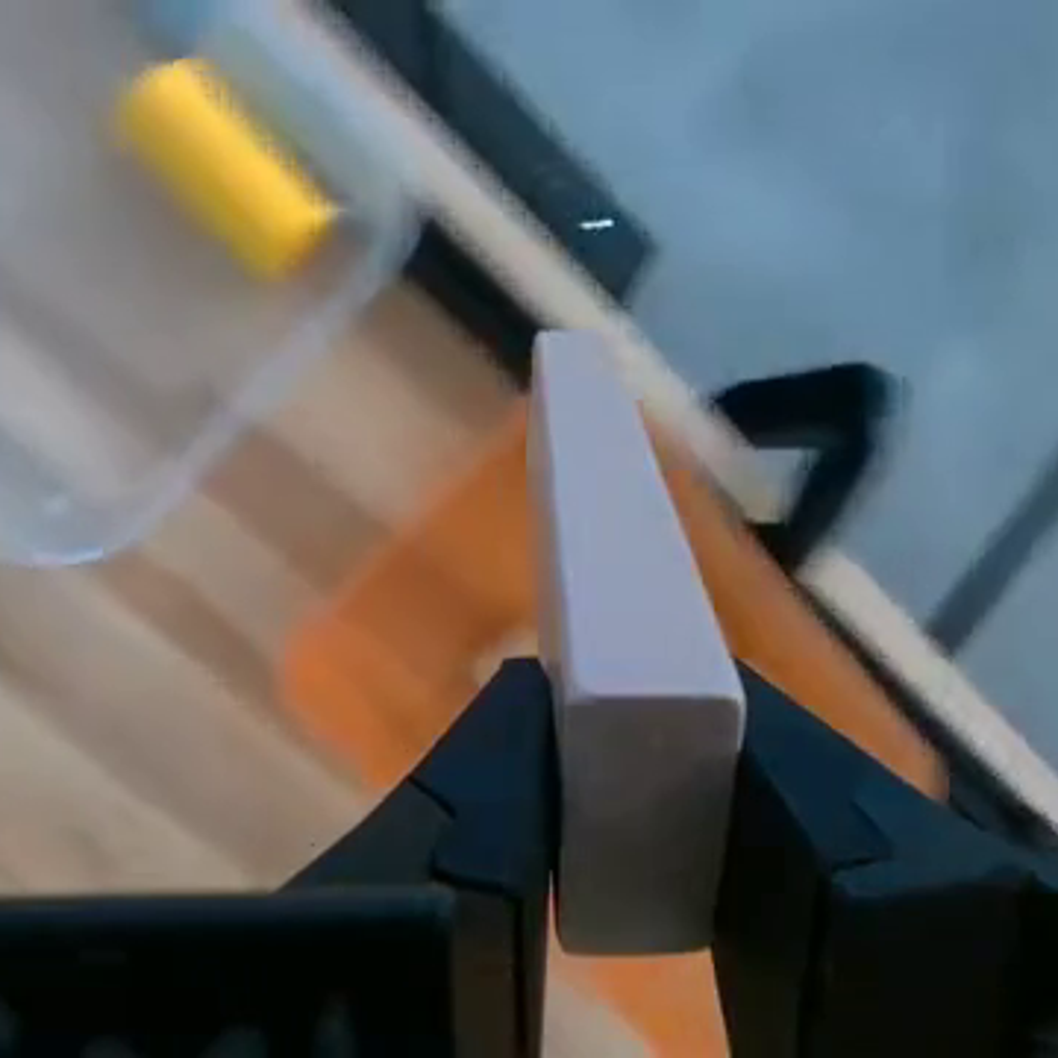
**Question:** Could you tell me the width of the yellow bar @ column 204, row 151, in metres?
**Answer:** 0.032 metres.

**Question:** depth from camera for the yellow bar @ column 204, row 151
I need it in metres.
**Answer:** 0.277 metres.

